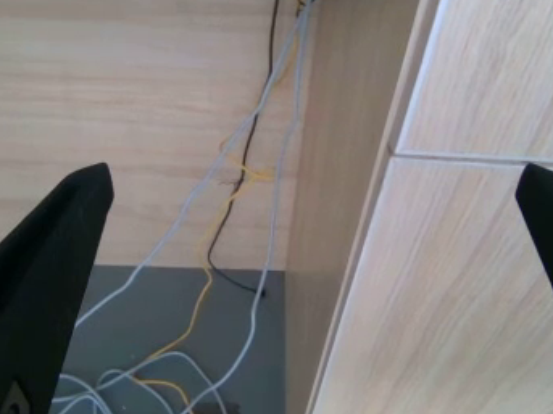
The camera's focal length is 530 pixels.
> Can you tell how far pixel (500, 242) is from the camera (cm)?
44.5 cm
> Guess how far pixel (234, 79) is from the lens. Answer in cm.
88.2 cm
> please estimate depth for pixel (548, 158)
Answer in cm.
36.6 cm
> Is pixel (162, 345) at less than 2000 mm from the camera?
yes
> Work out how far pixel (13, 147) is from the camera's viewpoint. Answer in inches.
39.4 in
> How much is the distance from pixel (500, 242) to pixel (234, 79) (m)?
0.563 m
